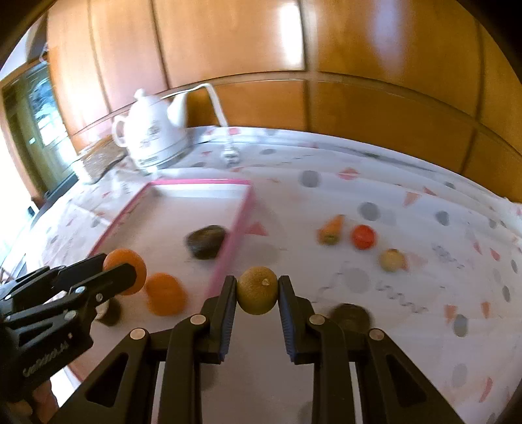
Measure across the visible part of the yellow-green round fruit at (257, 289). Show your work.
Actual size ≈ 2.9 cm
Endpoints: (257, 266), (257, 315)
Apparent size = 315 - 266 = 49 px
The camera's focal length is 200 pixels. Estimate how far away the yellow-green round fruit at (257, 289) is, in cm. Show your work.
Distance from the camera = focal length · actual size / apparent size = 200 · 2.9 / 49 = 11.8 cm
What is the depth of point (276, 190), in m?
0.286
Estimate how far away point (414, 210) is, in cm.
23.2
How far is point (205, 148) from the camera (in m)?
0.440
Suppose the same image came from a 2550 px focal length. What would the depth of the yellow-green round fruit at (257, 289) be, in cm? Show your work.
Distance from the camera = focal length · actual size / apparent size = 2550 · 2.9 / 49 = 150.9 cm
